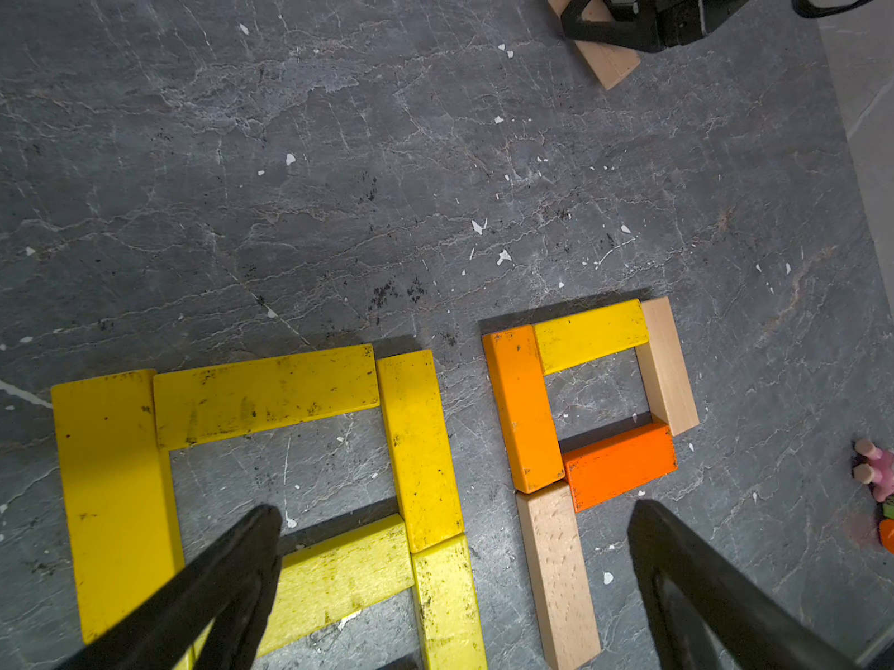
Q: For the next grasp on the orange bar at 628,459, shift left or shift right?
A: right
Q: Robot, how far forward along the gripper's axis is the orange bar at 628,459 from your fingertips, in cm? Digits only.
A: 11.3
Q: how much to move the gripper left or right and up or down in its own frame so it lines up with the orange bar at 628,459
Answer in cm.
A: right 10.9 / down 9.4
